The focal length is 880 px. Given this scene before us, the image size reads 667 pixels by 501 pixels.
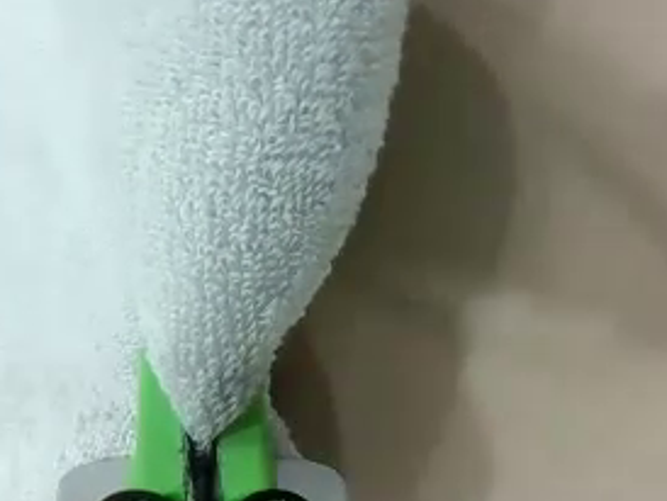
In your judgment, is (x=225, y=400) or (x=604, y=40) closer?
(x=225, y=400)

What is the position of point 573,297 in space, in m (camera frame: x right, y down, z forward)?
(0.048, 0.010, 0.173)

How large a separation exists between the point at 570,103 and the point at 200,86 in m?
0.074

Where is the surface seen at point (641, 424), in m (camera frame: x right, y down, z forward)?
(0.064, 0.036, 0.173)

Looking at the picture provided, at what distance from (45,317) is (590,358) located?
0.377 feet

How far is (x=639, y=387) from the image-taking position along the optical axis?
0.171 m

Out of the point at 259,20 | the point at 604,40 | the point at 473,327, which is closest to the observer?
the point at 259,20

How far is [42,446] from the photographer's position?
0.188 meters

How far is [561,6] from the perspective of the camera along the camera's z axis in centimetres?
15.7

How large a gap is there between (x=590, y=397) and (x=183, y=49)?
0.109 m

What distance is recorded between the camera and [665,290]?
0.164m

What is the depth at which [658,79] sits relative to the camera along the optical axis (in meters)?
0.153

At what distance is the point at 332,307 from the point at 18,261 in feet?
0.234

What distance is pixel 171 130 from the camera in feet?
0.416

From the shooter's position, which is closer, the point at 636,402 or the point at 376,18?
the point at 376,18

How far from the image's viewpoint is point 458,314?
0.184 meters

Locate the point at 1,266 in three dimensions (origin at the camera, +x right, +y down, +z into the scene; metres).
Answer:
(-0.076, 0.005, 0.193)

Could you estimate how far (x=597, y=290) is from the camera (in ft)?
0.557

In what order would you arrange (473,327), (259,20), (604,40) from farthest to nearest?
1. (473,327)
2. (604,40)
3. (259,20)

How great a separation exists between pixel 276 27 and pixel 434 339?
0.090 metres

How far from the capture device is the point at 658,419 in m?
0.171

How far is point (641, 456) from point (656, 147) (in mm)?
64

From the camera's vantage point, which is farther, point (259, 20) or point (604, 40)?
point (604, 40)
